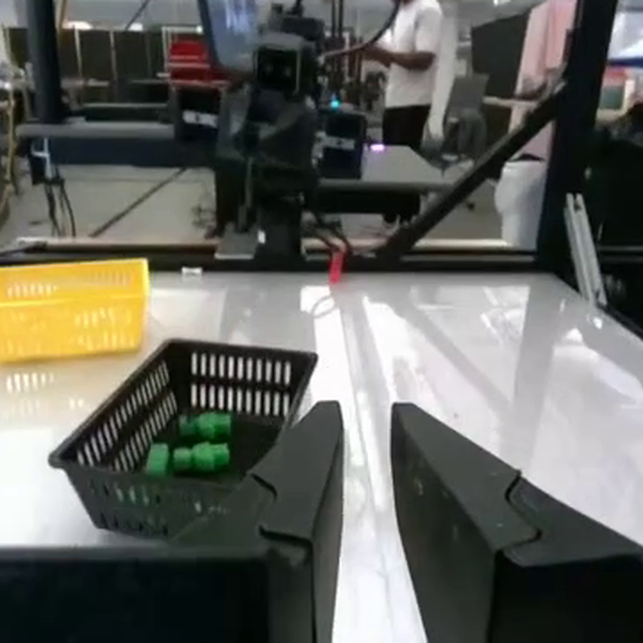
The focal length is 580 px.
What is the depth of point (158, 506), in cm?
29.1
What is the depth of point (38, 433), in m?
0.407
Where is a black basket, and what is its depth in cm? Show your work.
Location: (242, 381)
Edges: (93, 519), (268, 348)
Size in the image = sqrt((268 - 93)^2 + (519 - 348)^2) = 245 px
Actual size: about 16.0 cm
Distance from the camera = focal length * actual size / size in the image = 580 * 16.0 / 245 = 37.9 cm
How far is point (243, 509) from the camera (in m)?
0.065
